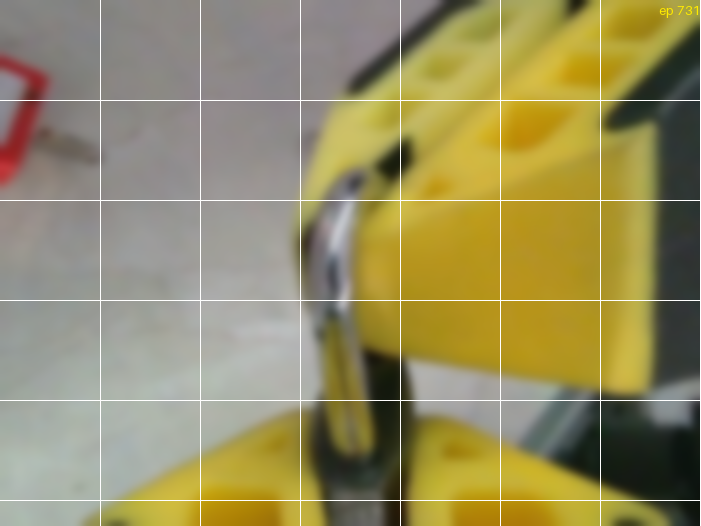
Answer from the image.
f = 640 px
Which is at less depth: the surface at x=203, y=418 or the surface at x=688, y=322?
The surface at x=688, y=322 is closer to the camera.
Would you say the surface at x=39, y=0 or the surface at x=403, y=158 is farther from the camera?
The surface at x=39, y=0 is the more distant one.
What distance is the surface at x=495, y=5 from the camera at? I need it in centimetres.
10.7 cm, roughly.
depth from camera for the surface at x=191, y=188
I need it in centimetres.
27.2 cm, roughly.
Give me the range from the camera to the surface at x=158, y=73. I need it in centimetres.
Close to 27.3 cm.
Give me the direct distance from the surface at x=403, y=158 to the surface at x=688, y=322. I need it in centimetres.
Somewhere around 4.0 cm.
